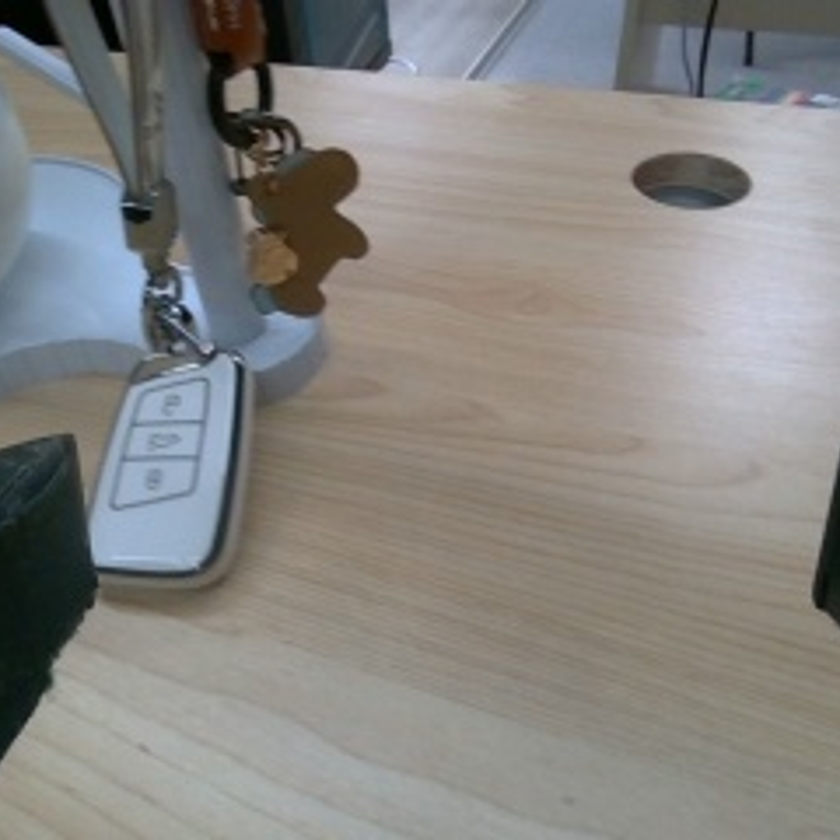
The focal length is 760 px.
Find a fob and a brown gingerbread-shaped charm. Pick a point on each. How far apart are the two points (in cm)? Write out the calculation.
Fob: at (173, 477), depth ≈ 20.1 cm
Brown gingerbread-shaped charm: at (295, 190), depth ≈ 22.1 cm
Gap in the image plane ≈ 8.7 cm
Depth gap = 22.1 − 20.1 = 2.0 cm
Total distance = √(gap in the image plane² + depth gap²) = √(8.7² + 2.0²) = 8.9 cm
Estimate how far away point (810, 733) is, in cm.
16.5
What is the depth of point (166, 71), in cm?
19.3
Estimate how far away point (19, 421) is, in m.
0.254
